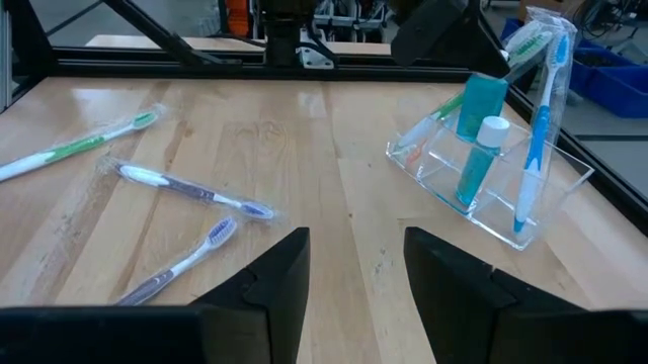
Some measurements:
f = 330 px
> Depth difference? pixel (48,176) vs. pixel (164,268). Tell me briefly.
Around 7.0 cm deeper.
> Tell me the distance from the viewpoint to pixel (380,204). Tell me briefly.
The depth is 33.7 cm.
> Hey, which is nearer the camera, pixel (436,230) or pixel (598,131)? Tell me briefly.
Pixel (436,230).
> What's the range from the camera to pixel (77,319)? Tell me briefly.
3.5 cm or so.
